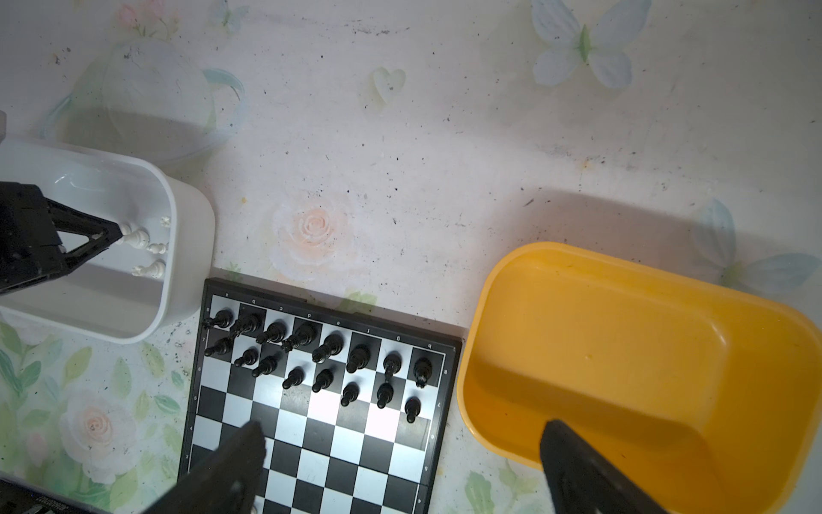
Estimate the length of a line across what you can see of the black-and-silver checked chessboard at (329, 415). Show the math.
Actual span ≈ 27.9 cm
Endpoints: (191, 386), (441, 439)
Span in the image = √((441 - 191)² + (439 - 386)²) = 256 px
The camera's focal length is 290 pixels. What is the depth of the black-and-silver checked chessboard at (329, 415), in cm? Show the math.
Depth = focal length · actual span / span in the image = 290 · 27.9 / 256 = 31.6 cm
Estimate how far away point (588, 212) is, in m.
0.276
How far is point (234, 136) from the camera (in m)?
0.320
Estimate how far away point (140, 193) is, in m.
0.333
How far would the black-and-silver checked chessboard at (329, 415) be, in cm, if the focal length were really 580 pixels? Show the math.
Depth = focal length · actual span / span in the image = 580 · 27.9 / 256 = 63.2 cm
